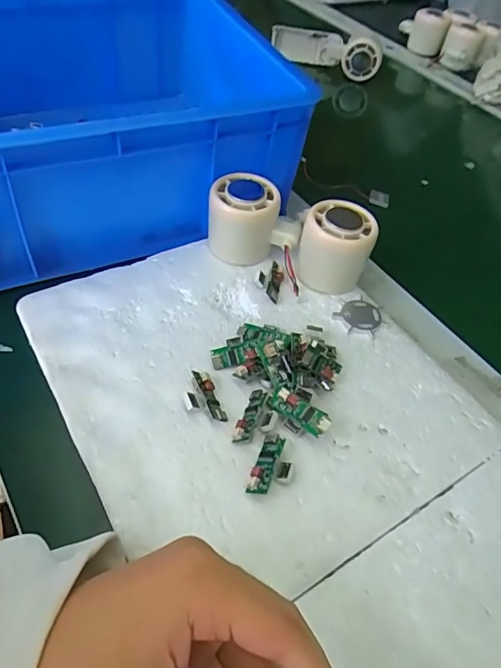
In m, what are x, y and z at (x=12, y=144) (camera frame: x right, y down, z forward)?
(-0.142, -0.113, 0.289)

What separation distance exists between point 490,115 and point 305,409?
636mm

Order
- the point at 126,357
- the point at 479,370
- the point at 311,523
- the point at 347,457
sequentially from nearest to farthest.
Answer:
the point at 311,523 < the point at 347,457 < the point at 126,357 < the point at 479,370

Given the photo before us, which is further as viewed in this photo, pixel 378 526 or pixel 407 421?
pixel 407 421

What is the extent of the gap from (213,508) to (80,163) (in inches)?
9.36

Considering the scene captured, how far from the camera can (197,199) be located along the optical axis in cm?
41.0

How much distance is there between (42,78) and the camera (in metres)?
0.531

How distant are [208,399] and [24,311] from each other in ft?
0.528

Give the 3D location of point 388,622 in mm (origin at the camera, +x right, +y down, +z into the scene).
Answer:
(71, 148, 249)

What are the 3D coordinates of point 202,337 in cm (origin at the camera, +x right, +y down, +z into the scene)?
(-3.5, 0.3, 35.2)

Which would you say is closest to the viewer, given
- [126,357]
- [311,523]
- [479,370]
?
[311,523]

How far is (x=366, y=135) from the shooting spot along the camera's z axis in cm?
121.0

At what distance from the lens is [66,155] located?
12.34 inches

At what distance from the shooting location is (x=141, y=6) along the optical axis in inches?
18.84

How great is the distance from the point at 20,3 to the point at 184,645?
0.518 m

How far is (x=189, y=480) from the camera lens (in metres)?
0.284

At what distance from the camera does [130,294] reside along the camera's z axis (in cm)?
37.5

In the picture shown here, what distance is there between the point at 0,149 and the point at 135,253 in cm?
14.6

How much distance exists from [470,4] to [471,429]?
109.5 cm

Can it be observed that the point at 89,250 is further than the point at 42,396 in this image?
Yes

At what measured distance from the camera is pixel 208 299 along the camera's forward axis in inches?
14.96

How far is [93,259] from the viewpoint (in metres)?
0.405

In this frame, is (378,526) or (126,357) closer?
(378,526)
